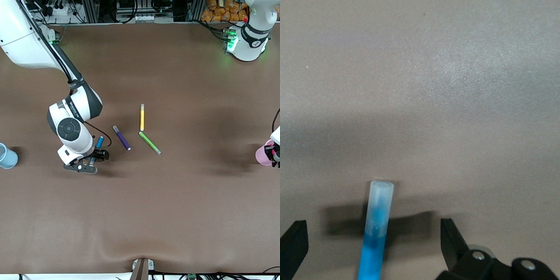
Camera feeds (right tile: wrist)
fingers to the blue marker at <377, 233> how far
1.5 centimeters.
